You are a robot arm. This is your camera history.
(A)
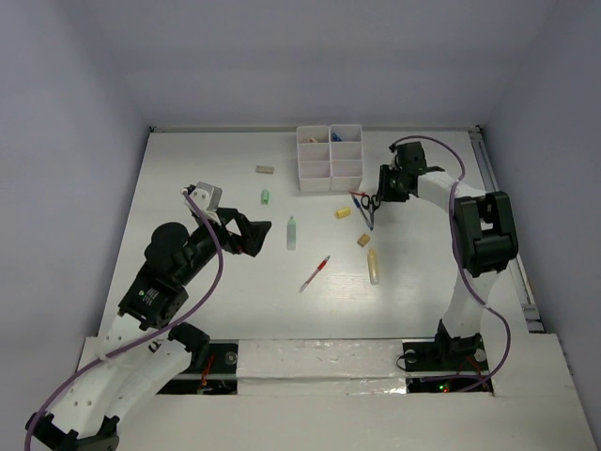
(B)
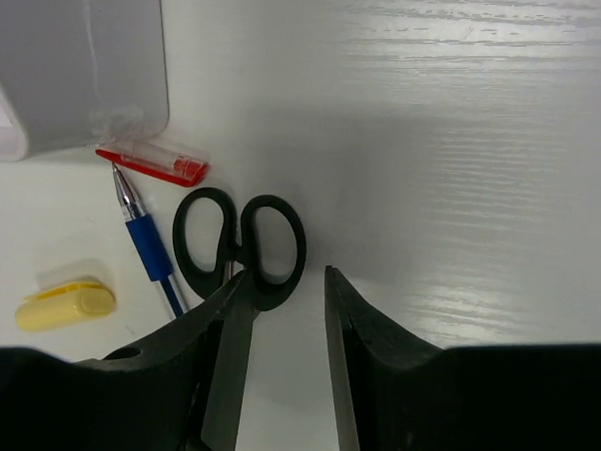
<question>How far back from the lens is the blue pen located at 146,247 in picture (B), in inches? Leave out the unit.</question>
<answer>6.8</answer>
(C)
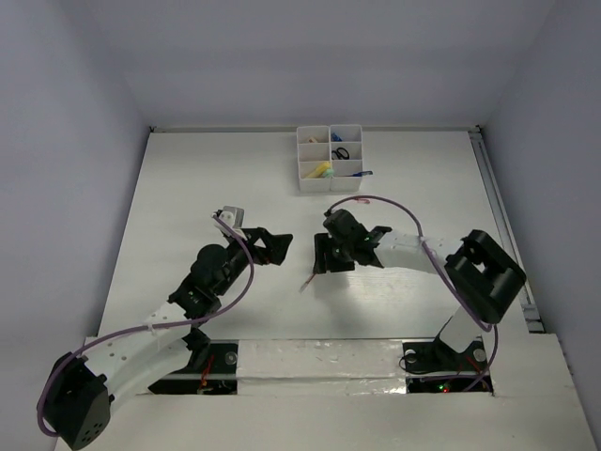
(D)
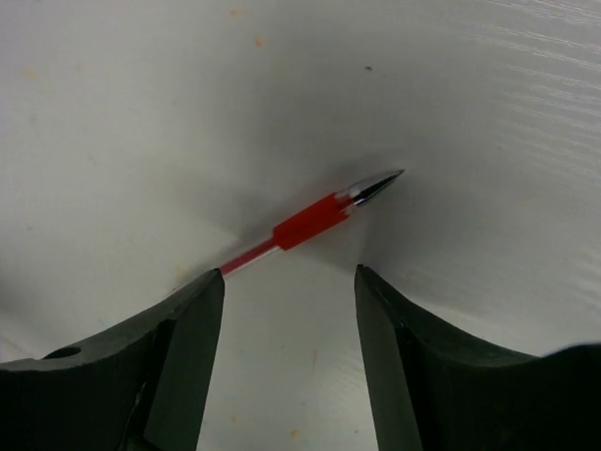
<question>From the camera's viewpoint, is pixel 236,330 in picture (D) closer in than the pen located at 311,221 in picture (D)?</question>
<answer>no</answer>
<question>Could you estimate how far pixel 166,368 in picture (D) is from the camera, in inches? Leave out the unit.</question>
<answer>3.4</answer>
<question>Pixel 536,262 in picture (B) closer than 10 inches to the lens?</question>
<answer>yes</answer>
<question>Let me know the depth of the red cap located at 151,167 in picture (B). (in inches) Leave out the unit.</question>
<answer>6.5</answer>
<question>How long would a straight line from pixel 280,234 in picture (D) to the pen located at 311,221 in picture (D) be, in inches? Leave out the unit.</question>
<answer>0.6</answer>
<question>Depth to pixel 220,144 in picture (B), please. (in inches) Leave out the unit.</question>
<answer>6.2</answer>
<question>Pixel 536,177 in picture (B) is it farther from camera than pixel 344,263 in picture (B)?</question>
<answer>no</answer>
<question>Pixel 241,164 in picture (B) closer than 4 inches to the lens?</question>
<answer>no</answer>
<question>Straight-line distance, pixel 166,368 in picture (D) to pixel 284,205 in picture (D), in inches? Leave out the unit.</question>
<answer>3.2</answer>
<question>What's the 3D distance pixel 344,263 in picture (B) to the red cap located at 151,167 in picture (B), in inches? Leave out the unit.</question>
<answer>3.5</answer>
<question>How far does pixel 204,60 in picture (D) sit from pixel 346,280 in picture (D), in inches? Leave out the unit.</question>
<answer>3.8</answer>
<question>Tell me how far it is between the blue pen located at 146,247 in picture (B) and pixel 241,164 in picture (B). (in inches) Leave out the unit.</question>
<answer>2.3</answer>
